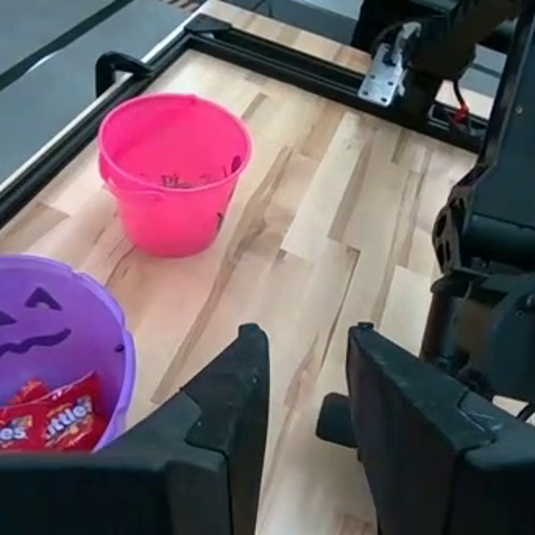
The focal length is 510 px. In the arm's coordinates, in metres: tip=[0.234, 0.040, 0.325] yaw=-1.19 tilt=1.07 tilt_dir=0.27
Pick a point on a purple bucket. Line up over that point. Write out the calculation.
Purple bucket: at (0, 322)
Where the gripper would land: below the image
Gap right in the image ~ -0.166 m
Gap up in the image ~ 0.158 m
Image right, in the arm's axes = (cos(yaw), sin(yaw)) = (cos(-1.19), sin(-1.19)) = (0.372, -0.928)
Image up, in the arm's axes = (-sin(yaw), cos(yaw)) = (0.928, 0.372)
Move = gap right * image right + gap up * image up = -0.166 * (0.372, -0.928) + 0.158 * (0.928, 0.372) = (0.085, 0.213) m
New position = tip + move = (0.234, 0.040) + (0.085, 0.213) = (0.319, 0.253) m
Length of the move = sqrt(0.085**2 + 0.213**2) = 0.229 m
Lined up already (within 0.02 m)? 0.229 >= 0.02, so no
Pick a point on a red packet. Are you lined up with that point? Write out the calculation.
Red packet: at (3, 428)
Where the gripper would land: below the image
Gap right in the image ~ -0.152 m
Gap up in the image ~ 0.092 m
Image right, in the arm's axes = (cos(yaw), sin(yaw)) = (cos(-1.19), sin(-1.19)) = (0.372, -0.928)
Image up, in the arm's axes = (-sin(yaw), cos(yaw)) = (0.928, 0.372)
Move = gap right * image right + gap up * image up = -0.152 * (0.372, -0.928) + 0.092 * (0.928, 0.372) = (0.029, 0.175) m
New position = tip + move = (0.234, 0.040) + (0.029, 0.175) = (0.263, 0.215) m
Length of the move = sqrt(0.029**2 + 0.175**2) = 0.177 m
Lined up (within 0.02 m)? 0.177 >= 0.02, so no
